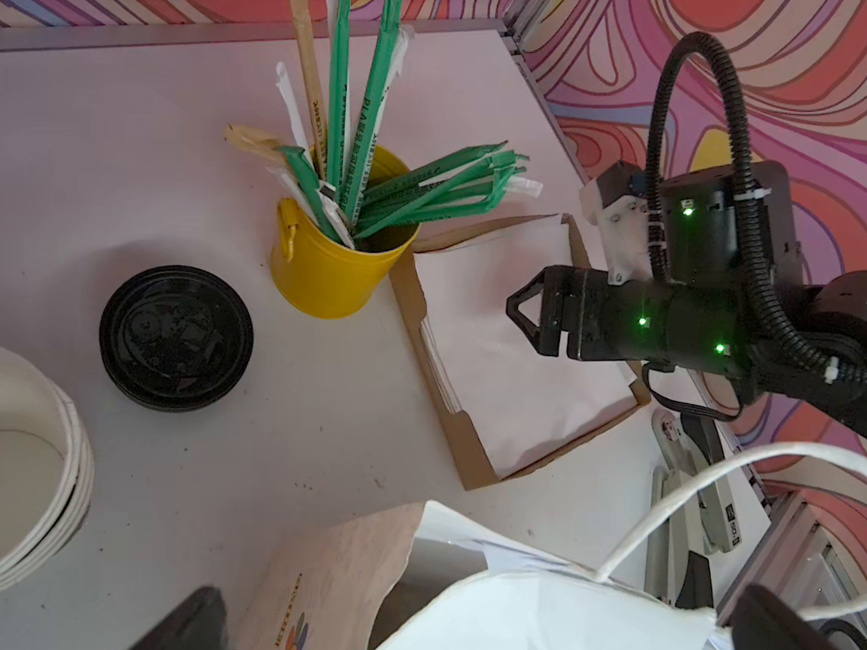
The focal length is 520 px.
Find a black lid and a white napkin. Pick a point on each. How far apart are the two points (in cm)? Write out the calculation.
Black lid: at (173, 326), depth: about 36.3 cm
White napkin: at (534, 401), depth: about 48.2 cm
Gap in the image plane: about 27.3 cm
Depth gap = 48.2 - 36.3 = 11.9 cm
Straight-line distance = sqrt(gap in the image plane^2 + depth gap^2) = sqrt(27.3^2 + 11.9^2) = 29.8 cm
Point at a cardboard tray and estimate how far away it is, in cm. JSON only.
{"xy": [478, 475], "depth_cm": 44.1}
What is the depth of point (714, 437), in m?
0.561
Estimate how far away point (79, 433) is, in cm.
20.7
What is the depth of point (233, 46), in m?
0.502
